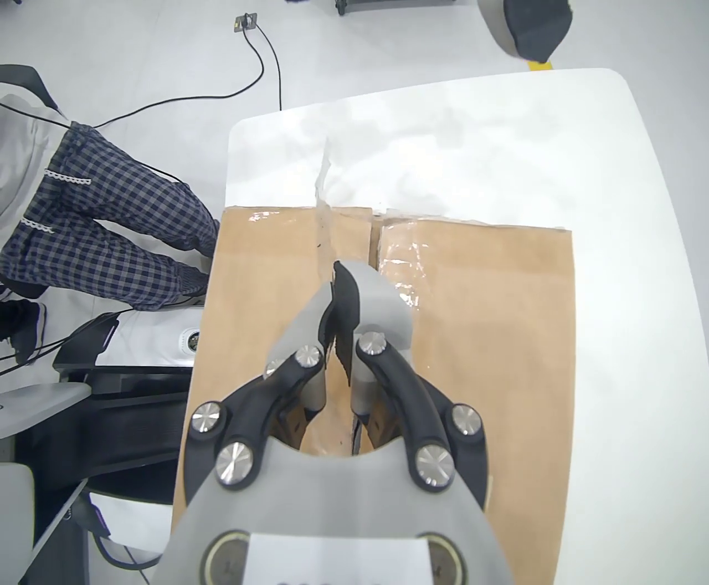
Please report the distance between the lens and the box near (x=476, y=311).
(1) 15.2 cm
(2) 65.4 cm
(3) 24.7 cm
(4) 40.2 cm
(1) 15.2 cm
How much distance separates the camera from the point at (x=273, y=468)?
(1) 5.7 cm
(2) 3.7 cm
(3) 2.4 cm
(1) 5.7 cm
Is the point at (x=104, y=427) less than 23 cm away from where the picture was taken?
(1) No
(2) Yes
(1) No
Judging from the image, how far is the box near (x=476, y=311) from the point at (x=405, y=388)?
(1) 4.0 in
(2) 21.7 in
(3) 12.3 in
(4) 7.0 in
(1) 4.0 in
